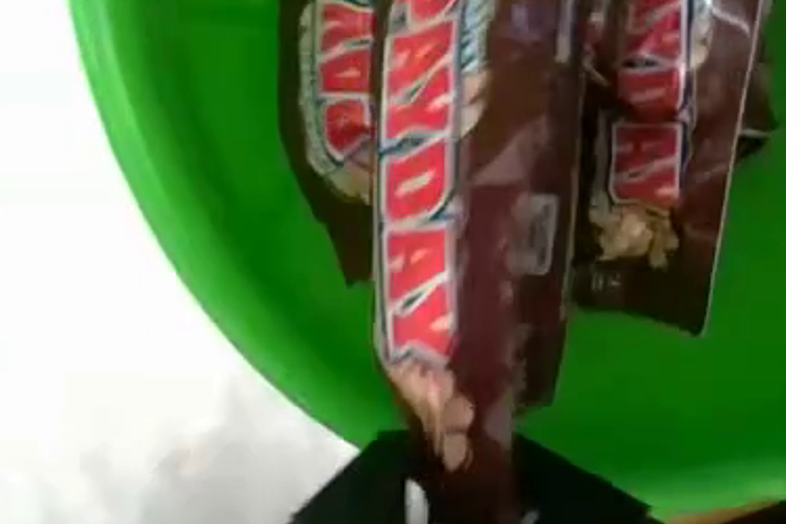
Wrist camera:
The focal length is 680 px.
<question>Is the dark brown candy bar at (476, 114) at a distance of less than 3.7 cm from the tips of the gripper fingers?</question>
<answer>No.</answer>
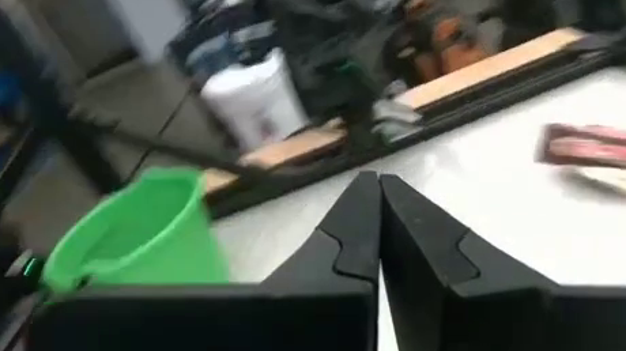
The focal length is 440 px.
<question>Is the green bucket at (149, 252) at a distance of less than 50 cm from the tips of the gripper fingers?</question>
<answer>Yes.</answer>
